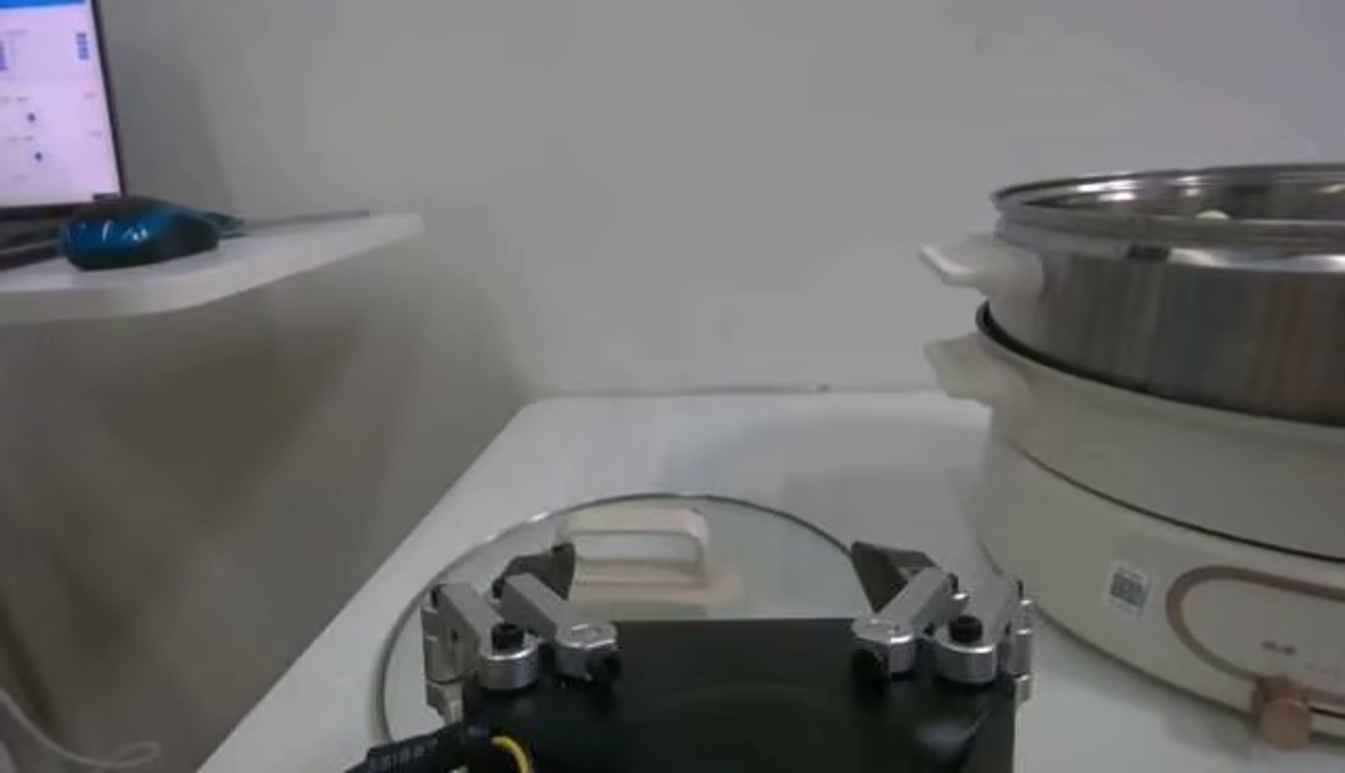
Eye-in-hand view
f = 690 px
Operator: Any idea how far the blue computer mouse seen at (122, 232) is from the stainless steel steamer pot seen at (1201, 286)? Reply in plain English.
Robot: Roughly 54cm.
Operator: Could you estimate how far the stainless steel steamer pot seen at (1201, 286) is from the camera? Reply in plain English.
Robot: 26cm from the camera.
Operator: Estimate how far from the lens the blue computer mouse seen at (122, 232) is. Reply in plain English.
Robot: Its depth is about 39cm.
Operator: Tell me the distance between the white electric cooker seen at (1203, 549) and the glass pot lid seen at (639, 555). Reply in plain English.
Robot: Roughly 26cm in a straight line.
